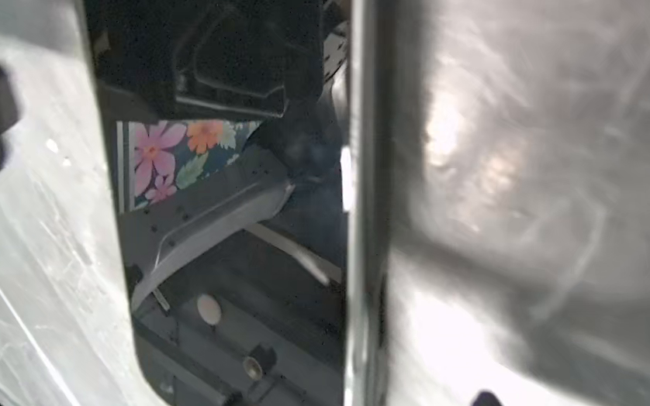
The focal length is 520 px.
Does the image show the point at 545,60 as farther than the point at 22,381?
No

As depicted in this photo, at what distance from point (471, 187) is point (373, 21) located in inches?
1.36

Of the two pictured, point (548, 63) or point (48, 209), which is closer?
point (548, 63)

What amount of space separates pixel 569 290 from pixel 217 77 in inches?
2.87

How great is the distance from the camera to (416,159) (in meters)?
0.098

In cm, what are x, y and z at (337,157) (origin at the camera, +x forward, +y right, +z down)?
(9.0, 0.3, -0.8)

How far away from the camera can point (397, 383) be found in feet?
0.424

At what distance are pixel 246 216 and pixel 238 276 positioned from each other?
0.015 meters

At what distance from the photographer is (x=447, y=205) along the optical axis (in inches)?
3.89

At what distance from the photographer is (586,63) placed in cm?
7.4

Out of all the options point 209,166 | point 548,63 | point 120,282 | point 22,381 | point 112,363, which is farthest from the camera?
point 22,381

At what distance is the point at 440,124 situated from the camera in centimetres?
9.1

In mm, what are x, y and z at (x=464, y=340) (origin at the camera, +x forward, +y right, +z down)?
(112, 29, 26)

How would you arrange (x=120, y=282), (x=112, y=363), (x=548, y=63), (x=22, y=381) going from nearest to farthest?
(x=548, y=63) < (x=120, y=282) < (x=112, y=363) < (x=22, y=381)

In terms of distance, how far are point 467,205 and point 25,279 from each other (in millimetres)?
203

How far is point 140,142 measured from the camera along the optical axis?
116mm

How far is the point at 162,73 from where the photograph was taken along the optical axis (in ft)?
0.339

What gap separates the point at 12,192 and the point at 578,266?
195 millimetres

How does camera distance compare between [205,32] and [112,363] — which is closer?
[205,32]

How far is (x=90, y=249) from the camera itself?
186 mm

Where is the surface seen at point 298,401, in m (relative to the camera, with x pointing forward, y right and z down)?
(0.124, -0.005, 0.040)

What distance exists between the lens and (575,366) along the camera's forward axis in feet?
0.326

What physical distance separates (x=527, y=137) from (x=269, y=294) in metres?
0.060
